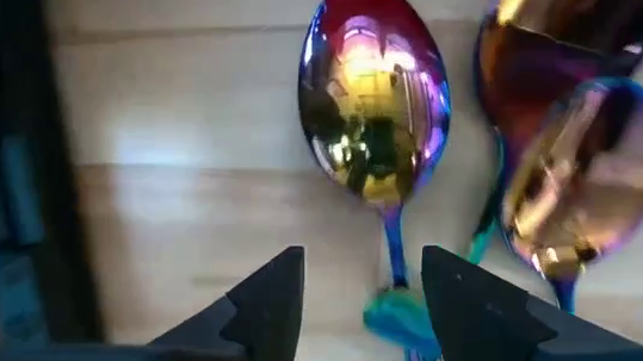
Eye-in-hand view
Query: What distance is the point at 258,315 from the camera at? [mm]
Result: Around 64 mm.
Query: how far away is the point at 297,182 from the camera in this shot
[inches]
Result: 5.7 in.
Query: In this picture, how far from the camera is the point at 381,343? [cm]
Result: 15.8 cm or so.
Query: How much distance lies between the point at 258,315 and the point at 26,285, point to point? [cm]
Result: Around 12.8 cm, point to point.
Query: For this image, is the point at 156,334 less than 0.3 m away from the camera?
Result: yes
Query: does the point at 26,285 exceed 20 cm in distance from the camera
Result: no
